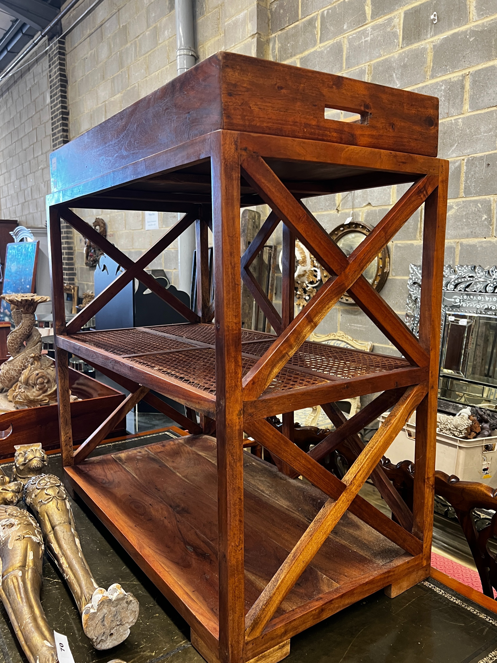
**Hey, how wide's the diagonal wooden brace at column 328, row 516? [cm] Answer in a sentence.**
A gripper closing on the diagonal wooden brace at column 328, row 516 needs an opening of about 3.5 cm.

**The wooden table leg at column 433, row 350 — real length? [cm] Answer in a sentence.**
The actual length of the wooden table leg at column 433, row 350 is close to 78.4 cm.

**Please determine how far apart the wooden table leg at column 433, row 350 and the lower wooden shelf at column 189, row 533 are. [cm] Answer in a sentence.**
Taking depth into account, the wooden table leg at column 433, row 350 and the lower wooden shelf at column 189, row 533 are 63.4 cm apart.

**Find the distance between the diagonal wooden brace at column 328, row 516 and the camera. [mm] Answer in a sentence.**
The z-distance from the camera to the diagonal wooden brace at column 328, row 516 is 1246 mm.

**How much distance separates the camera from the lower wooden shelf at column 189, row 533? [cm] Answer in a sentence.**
The lower wooden shelf at column 189, row 533 appears at a camera distance of 150.0 cm.

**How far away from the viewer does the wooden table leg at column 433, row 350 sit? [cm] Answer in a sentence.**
The wooden table leg at column 433, row 350 lies at roughly 138.4 cm from the camera.

